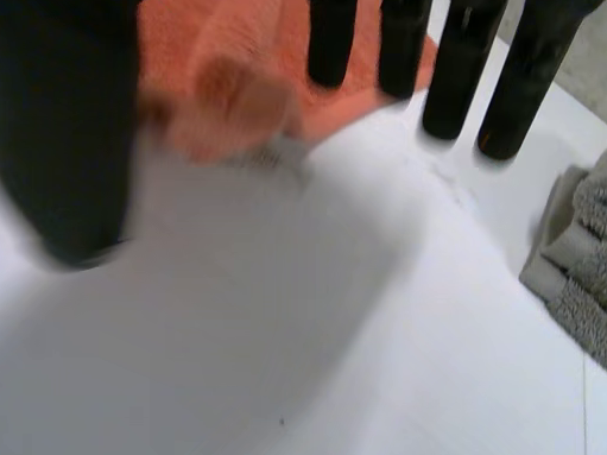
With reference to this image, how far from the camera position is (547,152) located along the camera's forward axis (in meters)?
0.391

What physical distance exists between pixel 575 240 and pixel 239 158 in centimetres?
17.5

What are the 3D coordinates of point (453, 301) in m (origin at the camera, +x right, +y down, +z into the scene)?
(0.070, 0.034, 0.217)

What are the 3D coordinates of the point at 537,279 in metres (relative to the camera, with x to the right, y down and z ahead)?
(0.126, 0.028, 0.247)

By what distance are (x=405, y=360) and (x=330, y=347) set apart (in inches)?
1.31

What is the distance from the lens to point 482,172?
309 mm

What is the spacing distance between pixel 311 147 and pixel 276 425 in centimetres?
13.9

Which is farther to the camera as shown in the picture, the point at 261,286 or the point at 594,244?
the point at 594,244

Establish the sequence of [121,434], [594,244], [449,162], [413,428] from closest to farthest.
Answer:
[121,434] → [413,428] → [594,244] → [449,162]

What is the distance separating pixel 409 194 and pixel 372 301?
0.272 feet

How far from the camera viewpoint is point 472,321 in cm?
21.4

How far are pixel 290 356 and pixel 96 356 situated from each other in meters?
0.061

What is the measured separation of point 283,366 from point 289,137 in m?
0.120

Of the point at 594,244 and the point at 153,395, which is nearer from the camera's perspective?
the point at 153,395

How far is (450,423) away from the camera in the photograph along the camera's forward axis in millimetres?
174

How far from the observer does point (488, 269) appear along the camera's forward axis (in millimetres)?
245

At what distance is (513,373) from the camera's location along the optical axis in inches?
8.08

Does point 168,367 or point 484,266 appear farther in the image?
point 484,266

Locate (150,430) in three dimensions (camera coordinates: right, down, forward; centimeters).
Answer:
(-4.1, 5.5, 12.8)

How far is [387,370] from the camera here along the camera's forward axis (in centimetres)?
17.6

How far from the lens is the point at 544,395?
0.206 metres

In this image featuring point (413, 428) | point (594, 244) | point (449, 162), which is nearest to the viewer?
point (413, 428)

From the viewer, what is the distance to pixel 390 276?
0.207 meters
